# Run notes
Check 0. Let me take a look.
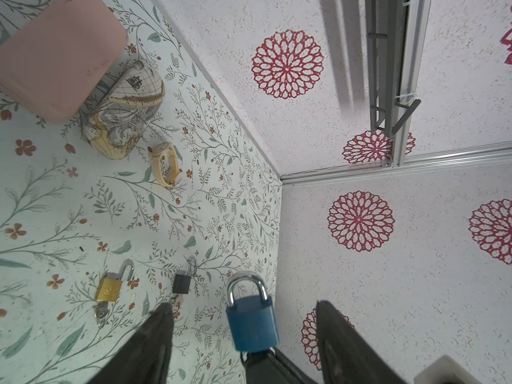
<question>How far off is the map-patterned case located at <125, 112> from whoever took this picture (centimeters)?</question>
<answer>Approximately 27.4 centimeters.</answer>
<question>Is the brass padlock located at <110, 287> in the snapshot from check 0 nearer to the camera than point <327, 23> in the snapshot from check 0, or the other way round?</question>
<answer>The brass padlock located at <110, 287> in the snapshot from check 0.</answer>
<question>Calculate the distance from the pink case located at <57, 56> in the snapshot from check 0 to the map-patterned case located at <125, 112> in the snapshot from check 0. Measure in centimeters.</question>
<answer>Approximately 7.8 centimeters.</answer>
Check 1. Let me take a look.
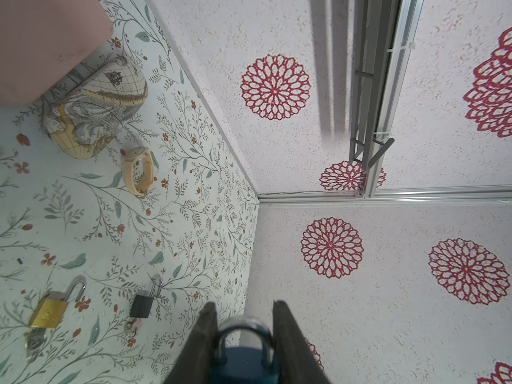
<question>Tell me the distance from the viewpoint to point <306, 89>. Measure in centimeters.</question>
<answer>Approximately 52.0 centimeters.</answer>
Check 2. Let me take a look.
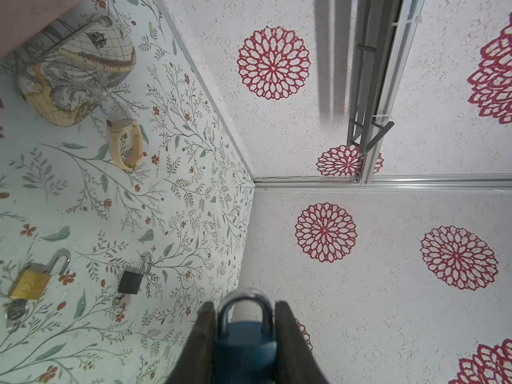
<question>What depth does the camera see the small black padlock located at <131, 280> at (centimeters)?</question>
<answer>Approximately 31.9 centimeters.</answer>
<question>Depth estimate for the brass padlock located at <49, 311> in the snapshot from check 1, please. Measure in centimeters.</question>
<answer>Approximately 21.7 centimeters.</answer>
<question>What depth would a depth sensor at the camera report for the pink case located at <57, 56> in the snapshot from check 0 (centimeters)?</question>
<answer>Approximately 21.9 centimeters.</answer>
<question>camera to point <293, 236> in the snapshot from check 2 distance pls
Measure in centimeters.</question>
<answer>Approximately 81.1 centimeters.</answer>
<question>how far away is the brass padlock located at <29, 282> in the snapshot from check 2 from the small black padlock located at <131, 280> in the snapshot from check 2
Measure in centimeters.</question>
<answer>Approximately 12.4 centimeters.</answer>
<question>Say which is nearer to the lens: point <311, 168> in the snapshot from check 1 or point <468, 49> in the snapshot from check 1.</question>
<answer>Point <468, 49> in the snapshot from check 1.</answer>
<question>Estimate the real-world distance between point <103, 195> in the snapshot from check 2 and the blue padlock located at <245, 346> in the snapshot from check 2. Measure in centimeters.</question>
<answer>Approximately 30.5 centimeters.</answer>
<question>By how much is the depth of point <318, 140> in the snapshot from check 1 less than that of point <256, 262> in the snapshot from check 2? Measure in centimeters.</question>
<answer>16.1 centimeters.</answer>
